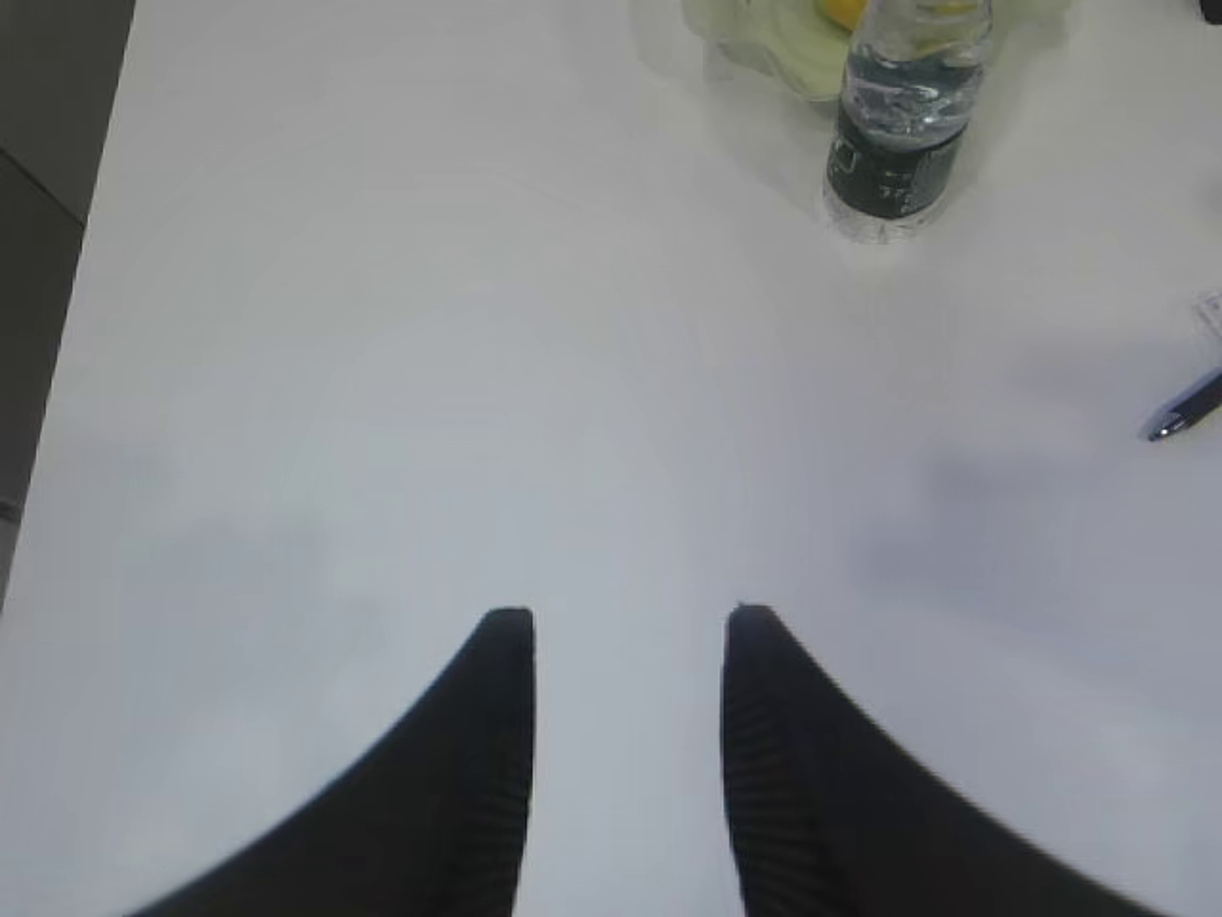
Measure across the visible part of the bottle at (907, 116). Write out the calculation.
True size ~ 5.6 cm
Opposite edges: (840, 103), (965, 128)
Apparent size = sqrt((965 - 840)**2 + (128 - 103)**2) = 127 px
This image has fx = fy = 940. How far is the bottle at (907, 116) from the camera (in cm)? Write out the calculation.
Depth = focal length * true size / apparent size = 940 * 5.6 / 127 = 41.4 cm
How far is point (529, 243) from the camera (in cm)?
51.6
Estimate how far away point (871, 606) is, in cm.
42.5
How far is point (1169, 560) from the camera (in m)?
0.42
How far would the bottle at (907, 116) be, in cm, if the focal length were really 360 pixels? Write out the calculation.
Depth = focal length * true size / apparent size = 360 * 5.6 / 127 = 15.9 cm
